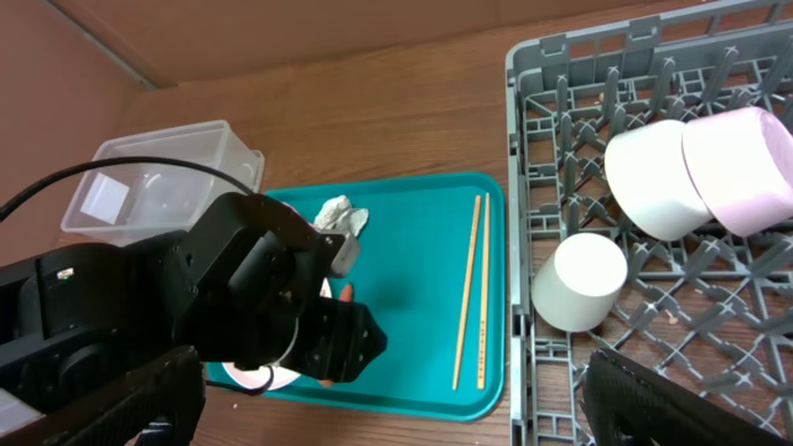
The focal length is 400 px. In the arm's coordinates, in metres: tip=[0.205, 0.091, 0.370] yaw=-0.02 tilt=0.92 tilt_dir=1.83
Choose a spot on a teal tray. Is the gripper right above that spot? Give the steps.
Teal tray: at (405, 276)
Going straight down, the gripper lands at: (509, 399)
Gap right in the picture ≈ -0.124 m
Gap up in the picture ≈ 0.150 m
Picture right, in the arm's axes = (cos(yaw), sin(yaw)) = (cos(-0.02), sin(-0.02)) = (1.000, -0.020)
Picture up, in the arm's axes = (-sin(yaw), cos(yaw)) = (0.020, 1.000)
Move = gap right × picture right + gap up × picture up = -0.124 × (1.000, -0.020) + 0.150 × (0.020, 1.000) = (-0.121, 0.152) m
Target = tip + move = (0.205, 0.091) + (-0.121, 0.152) = (0.084, 0.243) m
Length of the move = √((-0.121)² + 0.152²) = 0.194 m
Lined up (within 0.02 m)? 0.194 ≥ 0.02, so no
